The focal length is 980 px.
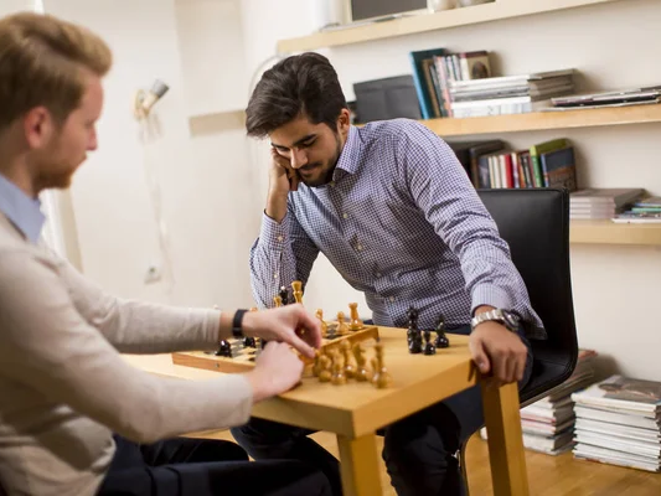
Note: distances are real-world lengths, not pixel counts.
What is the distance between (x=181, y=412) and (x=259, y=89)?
1.10 m

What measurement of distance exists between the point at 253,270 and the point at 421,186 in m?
0.51

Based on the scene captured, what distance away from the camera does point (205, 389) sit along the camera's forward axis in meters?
1.50

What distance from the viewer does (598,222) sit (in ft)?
10.2

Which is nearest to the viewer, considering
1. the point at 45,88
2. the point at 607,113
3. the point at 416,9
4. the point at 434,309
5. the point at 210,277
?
the point at 45,88

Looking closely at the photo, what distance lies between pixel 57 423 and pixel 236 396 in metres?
0.27

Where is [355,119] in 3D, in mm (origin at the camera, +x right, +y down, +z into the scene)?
(95, -493, 3775)

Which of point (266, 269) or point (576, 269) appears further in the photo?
point (576, 269)

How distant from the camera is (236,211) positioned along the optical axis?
4.39 m

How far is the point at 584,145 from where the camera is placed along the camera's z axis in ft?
10.7

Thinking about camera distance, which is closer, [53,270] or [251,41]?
[53,270]

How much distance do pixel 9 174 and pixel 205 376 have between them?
2.21 feet

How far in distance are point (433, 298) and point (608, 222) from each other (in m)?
0.94

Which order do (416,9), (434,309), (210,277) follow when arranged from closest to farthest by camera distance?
(434,309), (416,9), (210,277)

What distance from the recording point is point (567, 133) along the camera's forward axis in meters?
3.31

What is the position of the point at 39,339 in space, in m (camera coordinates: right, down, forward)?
(-0.39, 0.12, 1.33)

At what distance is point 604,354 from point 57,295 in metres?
2.40

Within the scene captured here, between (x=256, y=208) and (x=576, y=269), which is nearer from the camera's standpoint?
(x=576, y=269)

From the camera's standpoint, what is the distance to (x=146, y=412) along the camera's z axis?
1412mm

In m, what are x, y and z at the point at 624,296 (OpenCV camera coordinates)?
(0.97, 0.16, 3.25)

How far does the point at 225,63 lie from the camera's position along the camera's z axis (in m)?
4.33

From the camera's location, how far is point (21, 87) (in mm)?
1364

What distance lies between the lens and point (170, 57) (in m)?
4.08
